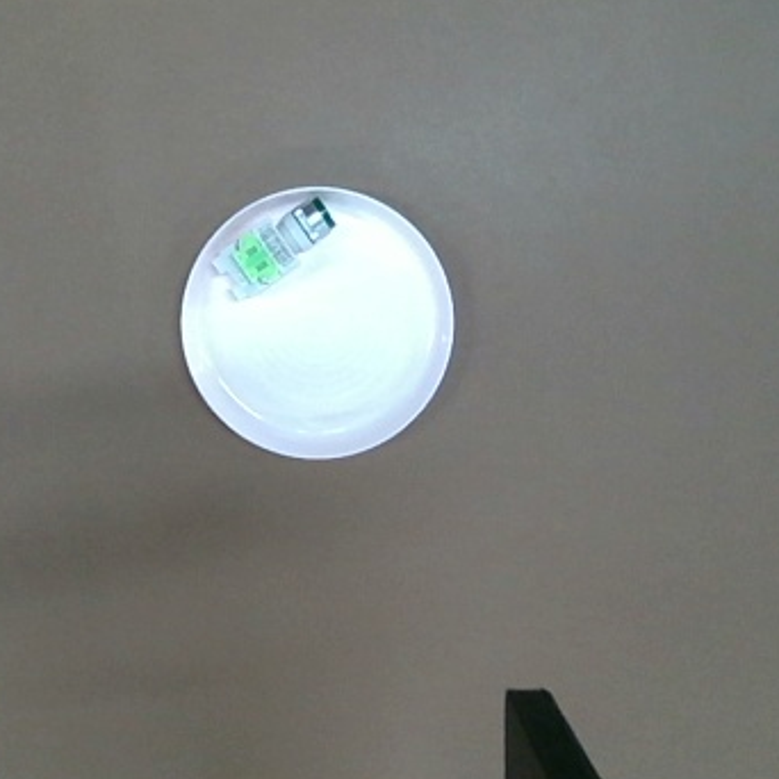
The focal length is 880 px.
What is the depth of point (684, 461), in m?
0.622
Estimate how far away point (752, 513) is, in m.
0.626
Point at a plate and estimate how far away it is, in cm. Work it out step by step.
Position in the image: (326, 363)
Endpoints: (181, 323), (452, 323)
Span in the image = 452 - 181 = 271 px
Actual span ≈ 18.5 cm
Distance from the camera = focal length × actual span / span in the image = 880 × 18.5 / 271 = 60.1 cm
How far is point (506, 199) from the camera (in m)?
0.598
